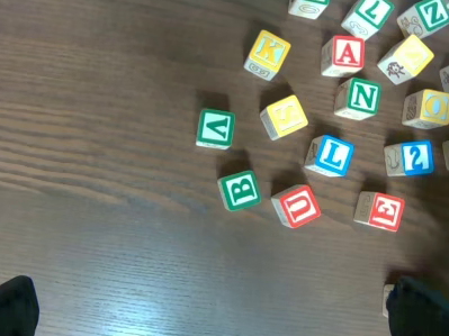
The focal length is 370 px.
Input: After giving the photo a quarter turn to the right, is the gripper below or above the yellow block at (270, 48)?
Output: above
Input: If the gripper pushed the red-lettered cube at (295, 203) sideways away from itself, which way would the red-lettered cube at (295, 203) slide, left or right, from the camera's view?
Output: right
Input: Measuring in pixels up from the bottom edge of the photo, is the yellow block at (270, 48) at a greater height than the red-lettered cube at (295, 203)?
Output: yes
